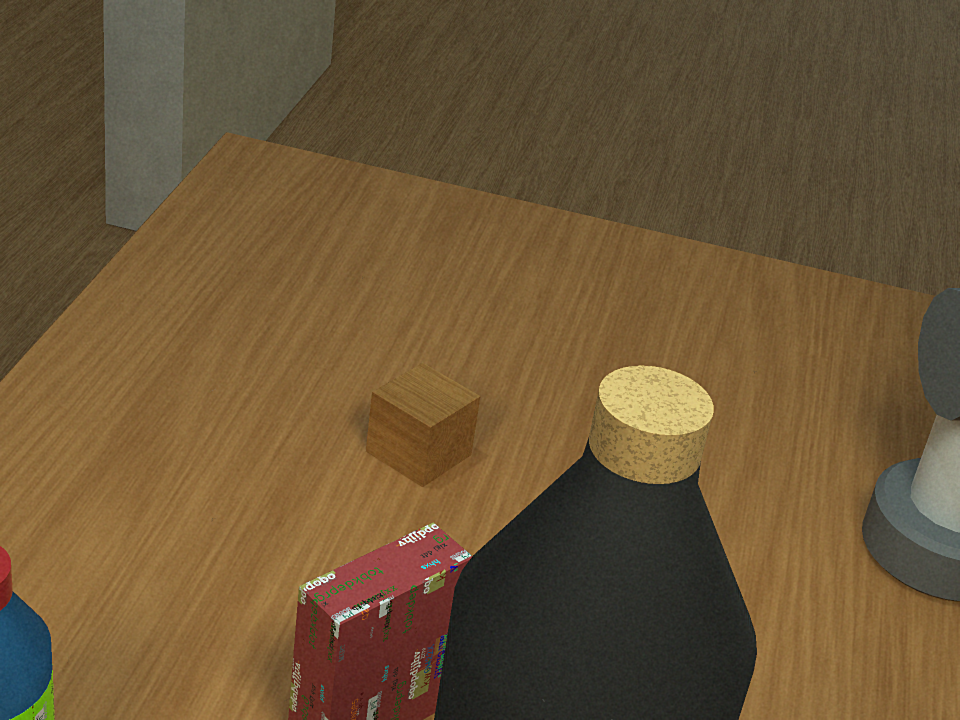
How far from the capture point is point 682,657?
0.42 m

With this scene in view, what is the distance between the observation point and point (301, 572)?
0.79 m

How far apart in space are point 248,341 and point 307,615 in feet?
1.07

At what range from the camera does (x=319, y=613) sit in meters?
0.64

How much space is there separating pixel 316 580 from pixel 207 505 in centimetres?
18.6

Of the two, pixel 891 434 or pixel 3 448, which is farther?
pixel 891 434

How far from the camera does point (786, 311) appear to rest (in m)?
1.06

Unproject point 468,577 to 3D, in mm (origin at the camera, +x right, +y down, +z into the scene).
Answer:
(-3, 62, 449)

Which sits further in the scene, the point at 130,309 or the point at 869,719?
the point at 130,309

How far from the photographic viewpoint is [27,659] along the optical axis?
23.07 inches

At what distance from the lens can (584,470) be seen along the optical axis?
16.36 inches

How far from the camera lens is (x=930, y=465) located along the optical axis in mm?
824

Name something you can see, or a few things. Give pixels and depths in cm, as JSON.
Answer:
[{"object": "box", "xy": [376, 632], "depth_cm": 65.5}]

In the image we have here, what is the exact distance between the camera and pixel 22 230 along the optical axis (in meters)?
2.59

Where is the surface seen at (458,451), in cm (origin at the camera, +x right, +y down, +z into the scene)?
(-1.2, 5.0, 87.0)

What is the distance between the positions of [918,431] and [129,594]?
0.48 metres

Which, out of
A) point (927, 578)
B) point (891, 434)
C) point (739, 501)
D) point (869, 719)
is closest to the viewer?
point (869, 719)

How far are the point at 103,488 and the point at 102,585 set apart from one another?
2.88 inches
